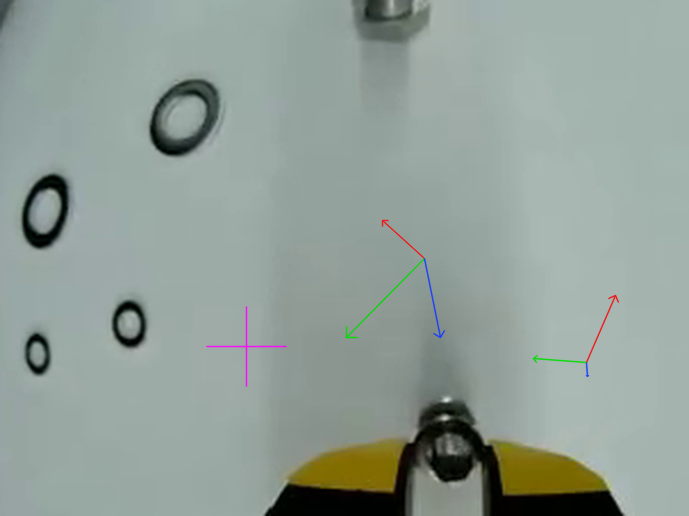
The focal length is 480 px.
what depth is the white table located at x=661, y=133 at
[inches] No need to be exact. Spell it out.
six inches
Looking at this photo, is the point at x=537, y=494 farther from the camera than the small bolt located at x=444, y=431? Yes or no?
no
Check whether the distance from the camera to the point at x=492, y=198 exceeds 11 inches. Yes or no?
no
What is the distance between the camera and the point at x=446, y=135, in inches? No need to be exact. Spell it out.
seven inches
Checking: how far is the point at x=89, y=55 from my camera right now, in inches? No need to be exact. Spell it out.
eight inches
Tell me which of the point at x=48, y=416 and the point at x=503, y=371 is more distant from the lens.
the point at x=48, y=416
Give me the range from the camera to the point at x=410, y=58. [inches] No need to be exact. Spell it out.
seven inches
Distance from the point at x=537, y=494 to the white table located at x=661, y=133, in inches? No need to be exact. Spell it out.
six inches
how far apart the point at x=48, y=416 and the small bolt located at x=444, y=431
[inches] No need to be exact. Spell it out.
seven inches
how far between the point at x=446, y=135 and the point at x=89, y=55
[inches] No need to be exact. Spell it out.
seven inches
